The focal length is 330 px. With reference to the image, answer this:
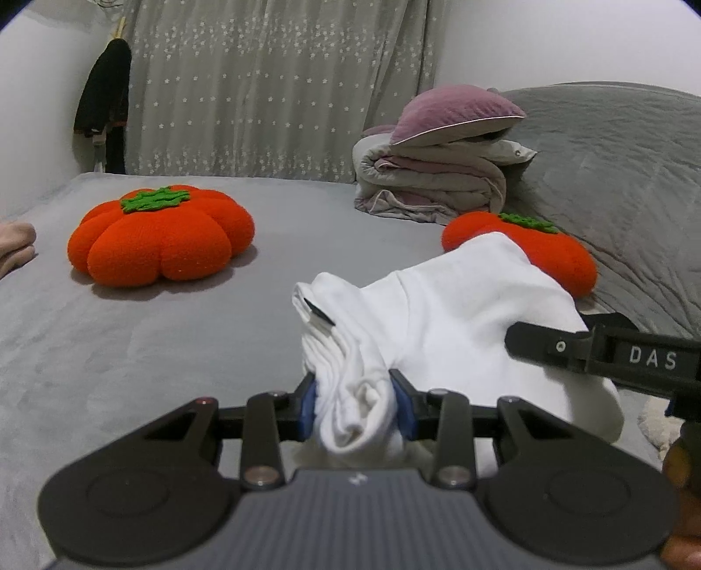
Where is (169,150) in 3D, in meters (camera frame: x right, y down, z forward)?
(-1.447, -1.163, 2.001)

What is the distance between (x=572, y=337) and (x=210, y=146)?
257.9 cm

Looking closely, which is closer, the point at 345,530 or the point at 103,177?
the point at 345,530

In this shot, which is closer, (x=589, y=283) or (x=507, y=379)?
(x=507, y=379)

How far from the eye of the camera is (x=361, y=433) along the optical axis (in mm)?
118

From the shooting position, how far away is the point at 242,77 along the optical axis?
1.853 m

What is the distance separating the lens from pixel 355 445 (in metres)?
0.115

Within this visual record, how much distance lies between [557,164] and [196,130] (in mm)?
2331

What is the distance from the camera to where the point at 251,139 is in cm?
207.6

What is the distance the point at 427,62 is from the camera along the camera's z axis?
2019mm

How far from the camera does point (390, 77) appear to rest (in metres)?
2.089

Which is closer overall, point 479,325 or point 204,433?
point 204,433

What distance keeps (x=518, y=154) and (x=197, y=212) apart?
1061mm

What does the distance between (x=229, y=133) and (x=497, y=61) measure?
1.884 meters

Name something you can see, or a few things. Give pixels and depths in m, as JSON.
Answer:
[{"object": "grey bed", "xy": [131, 350], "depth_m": 0.322}, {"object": "white garment", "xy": [460, 316], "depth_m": 0.185}, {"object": "purple pillow", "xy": [454, 117], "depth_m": 0.813}]

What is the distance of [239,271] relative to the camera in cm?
54.3

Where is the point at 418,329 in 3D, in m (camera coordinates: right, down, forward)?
(0.033, 0.015, 0.176)

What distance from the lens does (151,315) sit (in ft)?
1.277
